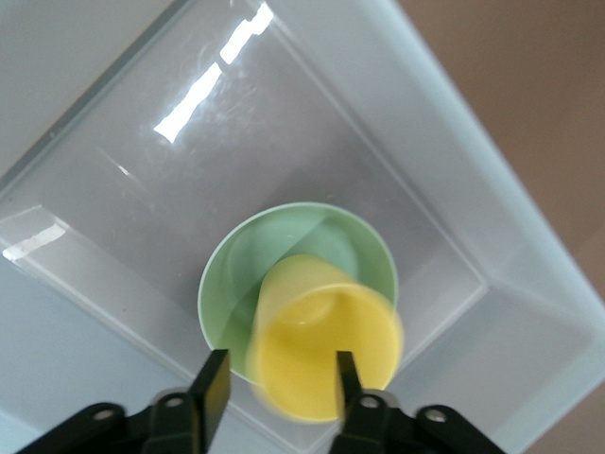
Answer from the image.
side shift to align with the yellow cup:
0.018 metres to the right
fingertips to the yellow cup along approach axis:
0.096 metres
